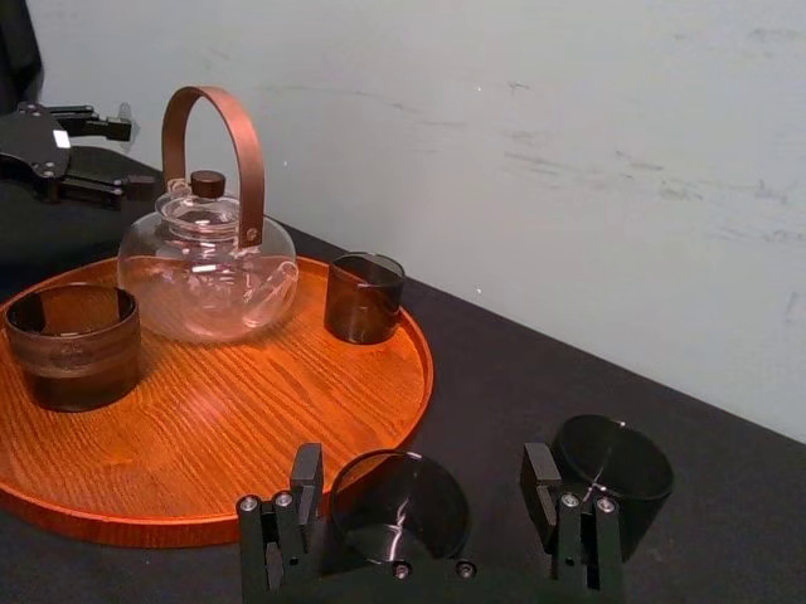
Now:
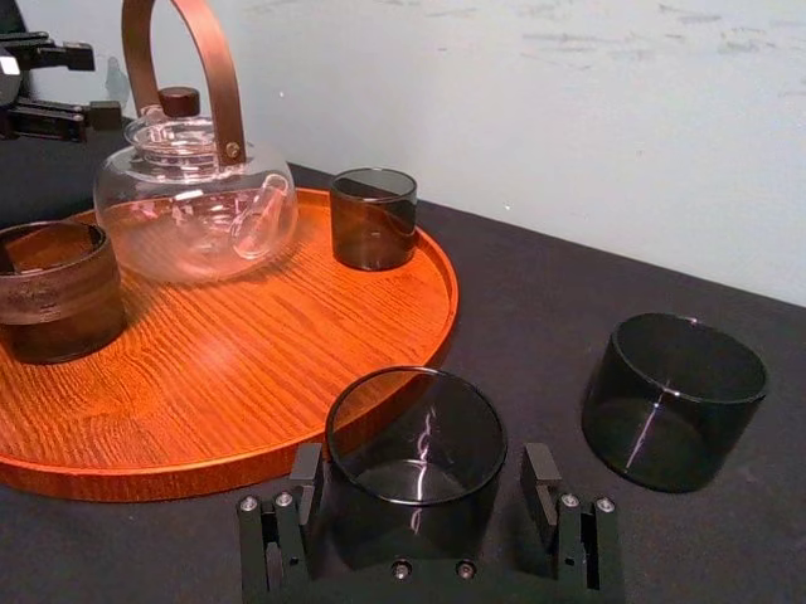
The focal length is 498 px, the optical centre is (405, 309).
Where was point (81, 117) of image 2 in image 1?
[120, 191]
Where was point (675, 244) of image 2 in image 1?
[618, 341]
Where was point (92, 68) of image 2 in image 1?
[127, 139]
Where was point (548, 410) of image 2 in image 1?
[502, 487]
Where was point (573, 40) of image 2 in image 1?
[546, 164]
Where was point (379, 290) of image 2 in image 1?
[364, 363]
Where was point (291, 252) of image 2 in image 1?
[287, 319]
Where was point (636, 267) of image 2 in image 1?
[585, 358]
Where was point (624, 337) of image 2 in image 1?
[566, 435]
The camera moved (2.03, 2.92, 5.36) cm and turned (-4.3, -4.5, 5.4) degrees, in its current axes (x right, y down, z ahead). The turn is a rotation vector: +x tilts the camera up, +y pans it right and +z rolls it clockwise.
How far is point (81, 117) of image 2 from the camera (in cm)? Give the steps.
Same point in image 1: (120, 191)
Lens distortion: small
With the camera's turn undone = (120, 191) rotated by (4.3, 4.5, -5.4) degrees = (154, 182)
Disparity in x = 154 - 81 = 73 px
Pixels from centre = 154 - 405 = -251 px
Depth = (focal length * move right - pixels from centre * move ahead) / disparity = (498 * 2.03 - (-251) * 5.36) / 73 = (1010.94 - (-1345.36)) / 73 = 2356.3 / 73 = 32.3 cm
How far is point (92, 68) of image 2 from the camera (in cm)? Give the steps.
Same point in image 1: (127, 139)
Lens distortion: small
With the camera's turn undone = (127, 139) rotated by (4.3, 4.5, -5.4) degrees = (154, 129)
Disparity in x = 154 - 92 = 62 px
Pixels from centre = 154 - 405 = -251 px
Depth = (focal length * move right - pixels from centre * move ahead) / disparity = (498 * 2.03 - (-251) * 5.36) / 62 = (1010.94 - (-1345.36)) / 62 = 2356.3 / 62 = 38.0 cm
